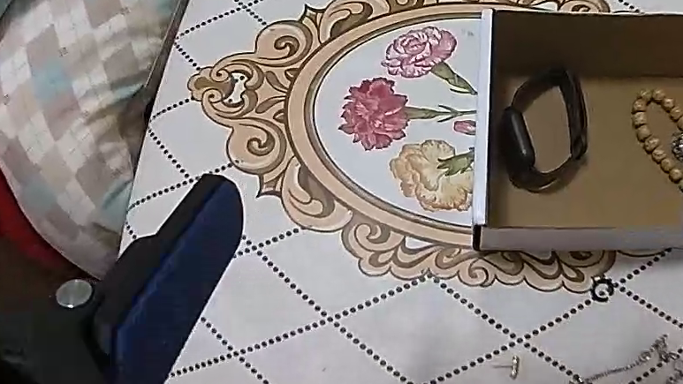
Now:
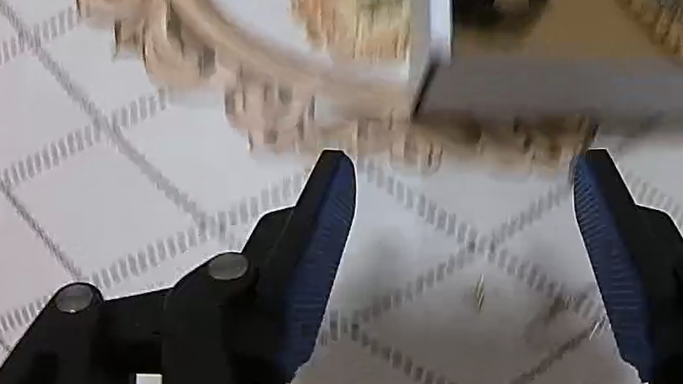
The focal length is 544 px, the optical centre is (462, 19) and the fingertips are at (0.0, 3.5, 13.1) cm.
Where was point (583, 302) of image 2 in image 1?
[596, 380]
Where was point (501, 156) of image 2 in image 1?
[540, 275]
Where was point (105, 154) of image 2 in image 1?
[256, 269]
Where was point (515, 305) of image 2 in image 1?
[541, 381]
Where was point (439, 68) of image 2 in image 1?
[483, 228]
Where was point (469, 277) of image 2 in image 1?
[508, 359]
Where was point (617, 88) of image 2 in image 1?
[627, 236]
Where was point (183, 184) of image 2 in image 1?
[311, 291]
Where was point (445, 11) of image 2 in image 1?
[483, 195]
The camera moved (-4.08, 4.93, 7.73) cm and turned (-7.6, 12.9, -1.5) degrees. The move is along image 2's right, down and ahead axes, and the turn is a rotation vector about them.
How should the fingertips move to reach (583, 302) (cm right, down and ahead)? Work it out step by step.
Same point in image 1: (596, 380)
Lens distortion: too large to triangulate
Estimated depth ≈ 19.8 cm
Right of the camera ≈ 5.0 cm
Down from the camera ≈ 11.6 cm
Offset = (right, down, depth) − fingertips = (5.0, 11.6, 19.8) − (0.0, 3.5, 13.1) = (5.0, 8.1, 6.7) cm
Would the fingertips close on that exact spot? no
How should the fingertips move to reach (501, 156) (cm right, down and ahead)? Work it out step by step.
Same point in image 1: (540, 275)
Lens distortion: too large to triangulate
Estimated depth ≈ 21.9 cm
Right of the camera ≈ 1.6 cm
Down from the camera ≈ 5.7 cm
Offset = (right, down, depth) − fingertips = (1.6, 5.7, 21.9) − (0.0, 3.5, 13.1) = (1.6, 2.2, 8.8) cm
Would the fingertips close on that exact spot? no
